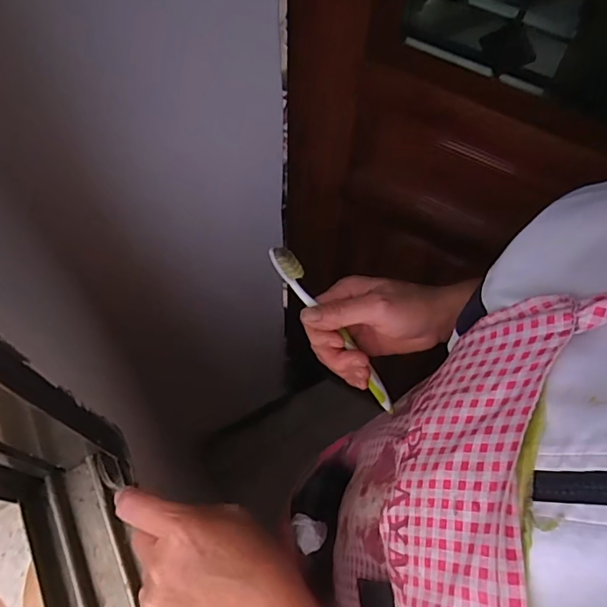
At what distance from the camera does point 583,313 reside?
250 mm

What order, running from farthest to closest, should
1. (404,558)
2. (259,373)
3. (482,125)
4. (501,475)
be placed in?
(259,373)
(482,125)
(404,558)
(501,475)

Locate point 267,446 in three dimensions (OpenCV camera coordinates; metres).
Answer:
(-0.106, 0.421, 1.494)

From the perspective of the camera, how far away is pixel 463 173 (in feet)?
2.018

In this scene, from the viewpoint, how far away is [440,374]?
1.028 ft

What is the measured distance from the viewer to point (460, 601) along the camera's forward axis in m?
0.223

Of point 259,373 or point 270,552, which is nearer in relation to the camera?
point 270,552

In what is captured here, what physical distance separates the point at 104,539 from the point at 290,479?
1.222 meters

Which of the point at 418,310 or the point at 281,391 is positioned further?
the point at 281,391

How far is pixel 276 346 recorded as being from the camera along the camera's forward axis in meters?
1.459

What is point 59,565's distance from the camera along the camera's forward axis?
1.123 feet

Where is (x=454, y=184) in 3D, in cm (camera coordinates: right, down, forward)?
(18.9, -15.0, 63.7)

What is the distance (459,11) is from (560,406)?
40.6 cm

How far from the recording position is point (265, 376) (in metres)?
1.462

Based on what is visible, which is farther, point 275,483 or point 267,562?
point 275,483

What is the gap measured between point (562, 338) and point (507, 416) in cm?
4.9

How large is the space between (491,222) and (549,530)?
485mm

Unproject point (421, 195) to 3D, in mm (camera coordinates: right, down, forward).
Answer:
(160, -148, 690)

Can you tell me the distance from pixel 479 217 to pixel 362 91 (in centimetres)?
21.3

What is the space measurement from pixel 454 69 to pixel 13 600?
0.595 metres

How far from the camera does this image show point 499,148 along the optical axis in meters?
0.552

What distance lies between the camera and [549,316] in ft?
0.868

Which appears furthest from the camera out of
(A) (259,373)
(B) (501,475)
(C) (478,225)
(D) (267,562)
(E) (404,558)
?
(A) (259,373)
